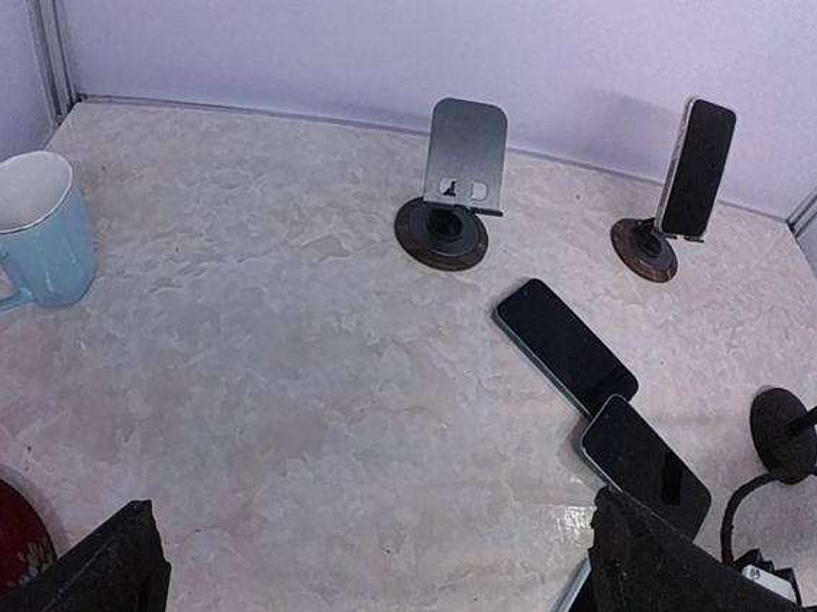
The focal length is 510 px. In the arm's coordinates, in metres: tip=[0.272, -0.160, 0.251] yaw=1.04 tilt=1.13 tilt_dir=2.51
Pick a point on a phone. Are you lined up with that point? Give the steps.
Phone: at (535, 317)
Going straight down, the gripper lands at: (301, 592)
Gap right in the image: about 0.195 m
Gap up in the image: about 0.226 m
Image right, in the arm's axes = (cos(yaw), sin(yaw)) = (cos(1.04), sin(1.04)) = (0.506, 0.862)
Image up, in the arm's axes = (-sin(yaw), cos(yaw)) = (-0.862, 0.506)
Move = gap right * image right + gap up * image up = 0.195 * (0.506, 0.862) + 0.226 * (-0.862, 0.506) = (-0.096, 0.282) m
Goal = tip + move = (0.272, -0.160) + (-0.096, 0.282) = (0.176, 0.122) m
Distance to move = sqrt((-0.096)^2 + 0.282^2) = 0.298 m
Lined up (within 0.02 m)? 0.298 >= 0.02, so no
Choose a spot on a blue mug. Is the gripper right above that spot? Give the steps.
Blue mug: at (26, 204)
Going straight down, the gripper lands at: (301, 592)
Gap right in the image: about -0.243 m
Gap up in the image: about 0.244 m
Image right, in the arm's axes = (cos(yaw), sin(yaw)) = (cos(1.04), sin(1.04)) = (0.506, 0.862)
Image up, in the arm's axes = (-sin(yaw), cos(yaw)) = (-0.862, 0.506)
Move = gap right * image right + gap up * image up = -0.243 * (0.506, 0.862) + 0.244 * (-0.862, 0.506) = (-0.333, -0.086) m
Goal = tip + move = (0.272, -0.160) + (-0.333, -0.086) = (-0.061, -0.246) m
Distance to move = sqrt((-0.333)^2 + (-0.086)^2) = 0.344 m
Lined up (within 0.02 m)? 0.344 >= 0.02, so no
